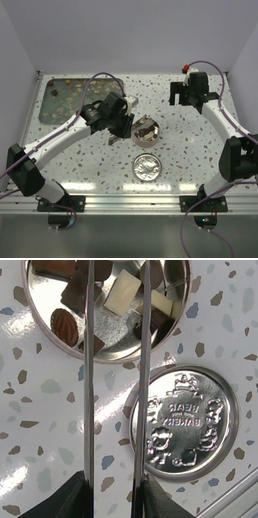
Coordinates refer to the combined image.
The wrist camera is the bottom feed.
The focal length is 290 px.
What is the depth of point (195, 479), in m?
0.36
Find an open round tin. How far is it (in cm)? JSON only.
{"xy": [40, 323], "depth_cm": 23.7}
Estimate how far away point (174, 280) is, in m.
0.26
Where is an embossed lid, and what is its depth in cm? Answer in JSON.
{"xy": [184, 423], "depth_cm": 34.1}
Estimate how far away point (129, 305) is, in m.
0.27
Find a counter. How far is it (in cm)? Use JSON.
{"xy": [0, 435], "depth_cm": 28.9}
